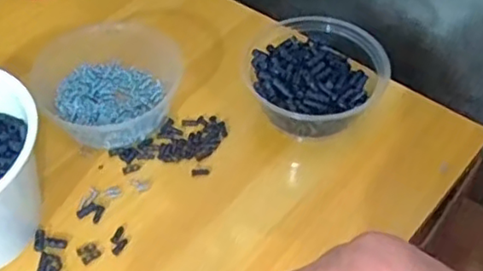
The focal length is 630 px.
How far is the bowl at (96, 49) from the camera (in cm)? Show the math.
Opposite edges: (27, 79), (181, 79)
Actual size ≈ 15.0 cm
Apparent size = 181 − 27 = 154 px
Depth = focal length × actual size / apparent size = 630 × 15.0 / 154 = 61.4 cm
